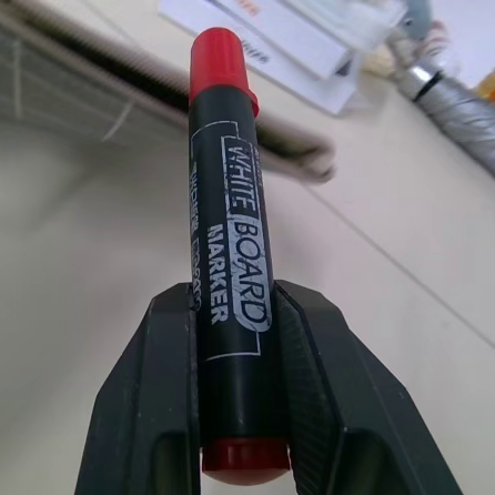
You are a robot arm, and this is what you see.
Question: For a two-finger grasp, how wide is the red marker near (226, 223), in millimeters? No need to be exact.
Answer: Roughly 16 mm.

